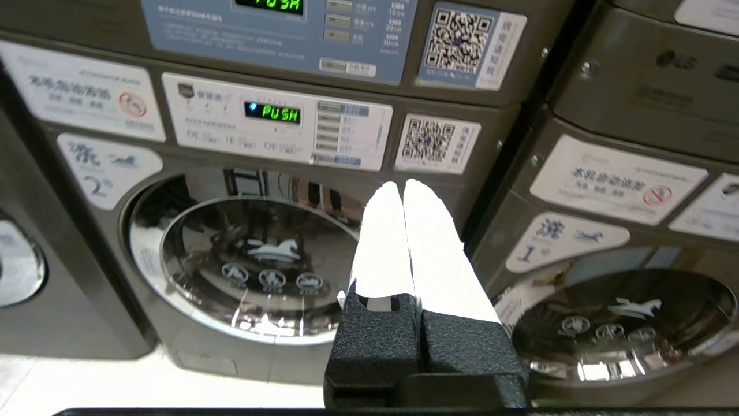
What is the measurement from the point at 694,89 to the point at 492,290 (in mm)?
435

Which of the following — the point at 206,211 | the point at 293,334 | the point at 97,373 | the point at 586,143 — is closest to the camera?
the point at 586,143

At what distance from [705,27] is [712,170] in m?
0.20

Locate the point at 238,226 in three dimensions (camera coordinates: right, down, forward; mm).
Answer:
(-235, 32, 658)

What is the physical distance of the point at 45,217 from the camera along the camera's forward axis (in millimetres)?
679

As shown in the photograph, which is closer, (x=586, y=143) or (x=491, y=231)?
(x=586, y=143)

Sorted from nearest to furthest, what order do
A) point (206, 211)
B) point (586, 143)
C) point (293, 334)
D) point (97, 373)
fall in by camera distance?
point (586, 143) < point (206, 211) < point (293, 334) < point (97, 373)

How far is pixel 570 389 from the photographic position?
3.017ft

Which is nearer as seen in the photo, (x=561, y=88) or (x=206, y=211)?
(x=561, y=88)

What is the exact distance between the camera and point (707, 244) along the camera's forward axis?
1.860 feet

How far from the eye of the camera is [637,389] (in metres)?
0.96

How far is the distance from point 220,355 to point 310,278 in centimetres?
45.4

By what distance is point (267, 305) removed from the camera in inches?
32.04

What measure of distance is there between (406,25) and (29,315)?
1.09m

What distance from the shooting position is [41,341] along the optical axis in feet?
3.27

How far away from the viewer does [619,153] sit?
0.48 meters

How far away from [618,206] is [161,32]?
2.040 feet

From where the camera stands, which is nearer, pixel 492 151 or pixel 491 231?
pixel 492 151

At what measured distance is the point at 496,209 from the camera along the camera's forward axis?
24.12 inches

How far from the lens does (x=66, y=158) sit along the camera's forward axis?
552 mm

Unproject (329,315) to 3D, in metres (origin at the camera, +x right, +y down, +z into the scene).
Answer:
(-0.096, 0.240, 0.845)

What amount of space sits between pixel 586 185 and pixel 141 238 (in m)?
0.73

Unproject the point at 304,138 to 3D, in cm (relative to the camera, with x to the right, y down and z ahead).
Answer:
(-9.0, -9.1, 49.7)
